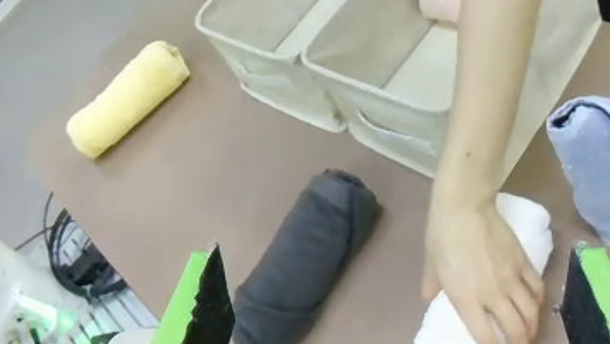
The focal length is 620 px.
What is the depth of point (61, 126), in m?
1.041
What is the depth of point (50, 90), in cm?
289.9
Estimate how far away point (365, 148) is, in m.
0.747
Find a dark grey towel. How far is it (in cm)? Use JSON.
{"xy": [323, 233], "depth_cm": 61.3}
